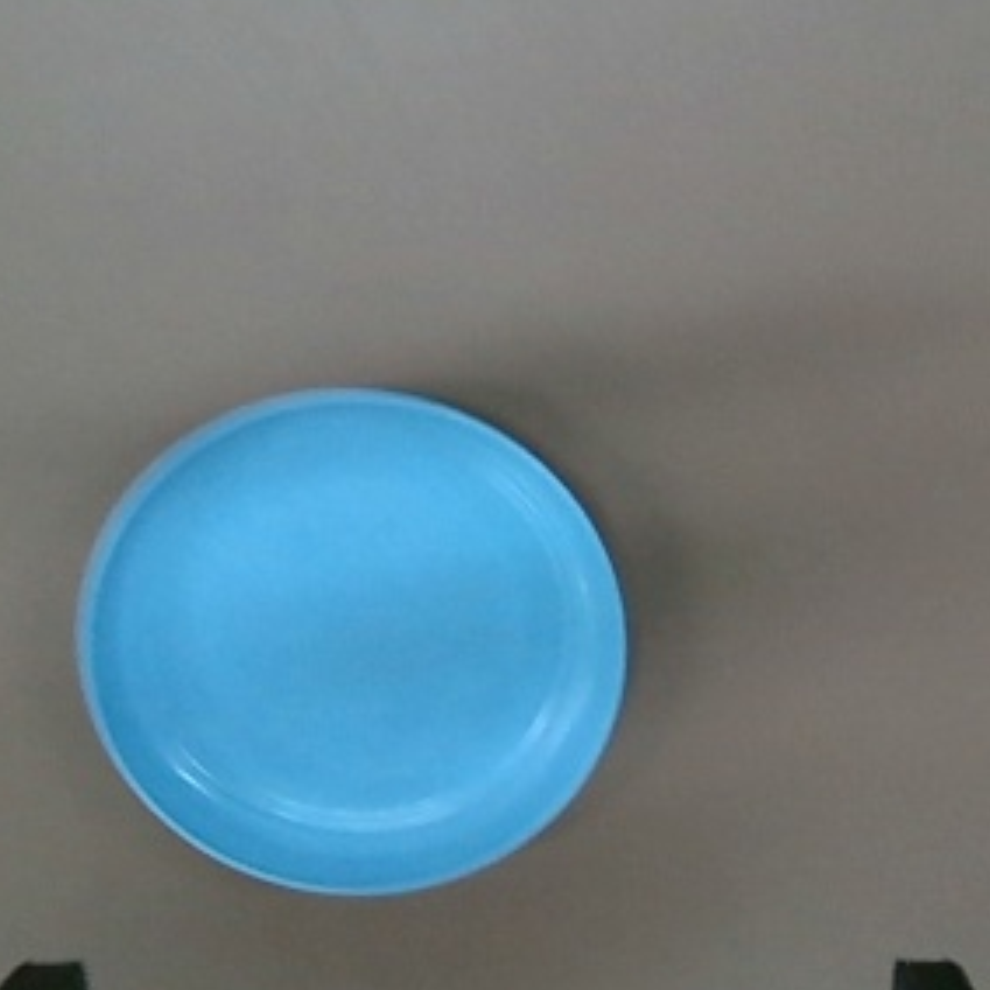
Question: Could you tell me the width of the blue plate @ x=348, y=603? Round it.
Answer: approx. 20 cm

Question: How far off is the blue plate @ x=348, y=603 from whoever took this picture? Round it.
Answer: approx. 51 cm

